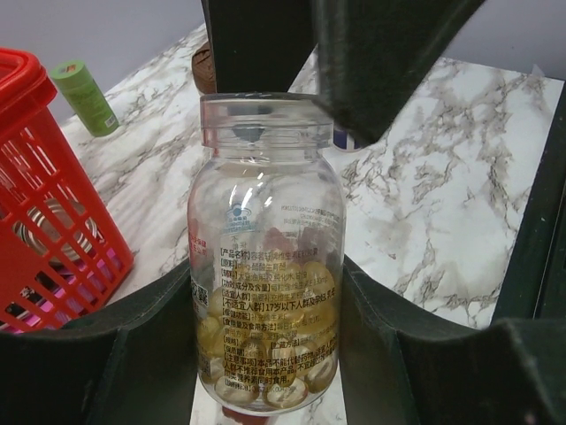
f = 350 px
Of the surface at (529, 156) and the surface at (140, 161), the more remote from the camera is the surface at (140, 161).
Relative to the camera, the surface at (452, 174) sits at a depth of forty-four centimetres.
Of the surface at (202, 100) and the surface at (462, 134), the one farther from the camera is the surface at (462, 134).
